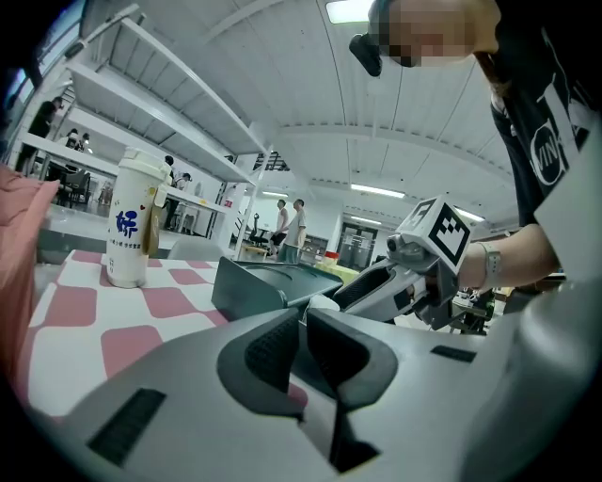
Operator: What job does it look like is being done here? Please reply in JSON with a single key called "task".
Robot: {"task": "handling a dark grey container on a table with hand-held grippers"}
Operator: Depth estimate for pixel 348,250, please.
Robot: 4.60 meters or so.
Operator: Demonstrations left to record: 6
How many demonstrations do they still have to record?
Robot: 6 demonstrations
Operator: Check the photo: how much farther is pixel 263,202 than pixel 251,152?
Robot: Depth difference is 3.18 meters.
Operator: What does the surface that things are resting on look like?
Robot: It's a table covered with a pink and white checkered pattern.
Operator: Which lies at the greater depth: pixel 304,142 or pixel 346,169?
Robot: That's pixel 346,169.
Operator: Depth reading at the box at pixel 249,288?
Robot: 0.16 meters or so.
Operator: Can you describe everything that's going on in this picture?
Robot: A white bottle with blue lettering and a dark grey container sit on a pink and white checkered surface, with black gripper jaws in the foreground. On the right, someone in a dark T-shirt holds a gripper device with a black-and-white patterned cube on it. Behind them is a bright indoor space with white shelving, ceiling lights and several other people.
